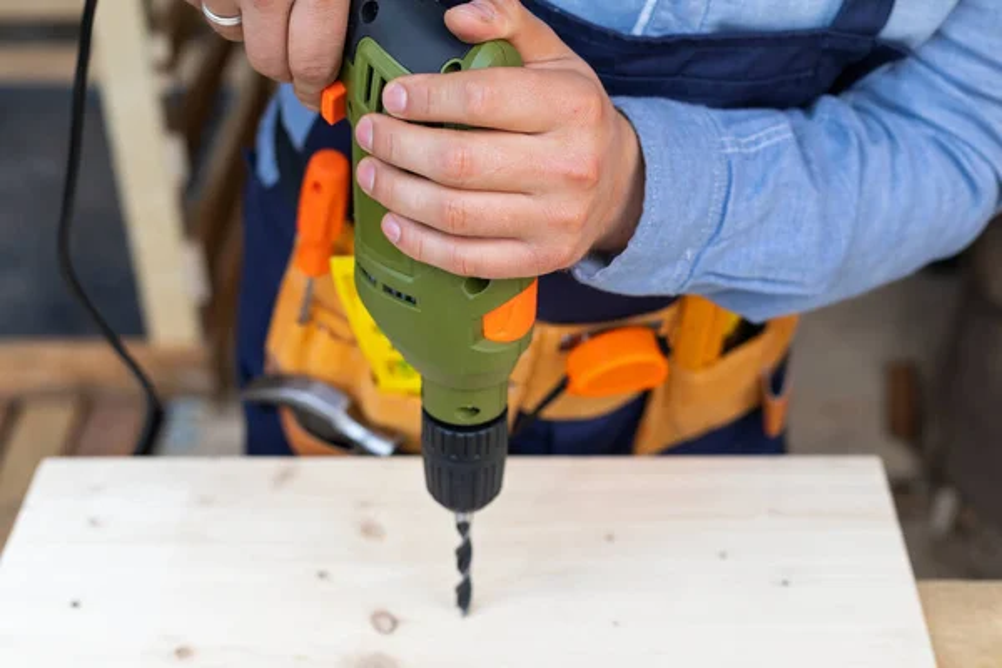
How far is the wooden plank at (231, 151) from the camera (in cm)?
188.1
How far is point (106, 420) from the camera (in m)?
1.739
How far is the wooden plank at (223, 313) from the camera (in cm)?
185.9
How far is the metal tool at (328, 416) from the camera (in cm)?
81.8
